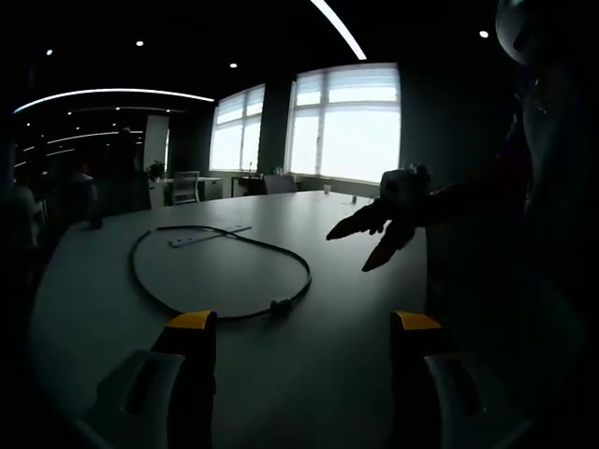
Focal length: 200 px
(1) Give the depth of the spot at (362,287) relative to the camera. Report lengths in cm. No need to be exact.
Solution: The depth is 36 centimetres.
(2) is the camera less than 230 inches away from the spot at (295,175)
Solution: Yes.
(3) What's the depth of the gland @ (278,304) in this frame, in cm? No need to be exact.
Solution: I'd estimate 27 centimetres.
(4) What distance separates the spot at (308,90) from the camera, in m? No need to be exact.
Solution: About 2.70 metres.
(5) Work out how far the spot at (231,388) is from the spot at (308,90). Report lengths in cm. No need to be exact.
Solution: It's about 352 centimetres.
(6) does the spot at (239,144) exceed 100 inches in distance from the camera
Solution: Yes.
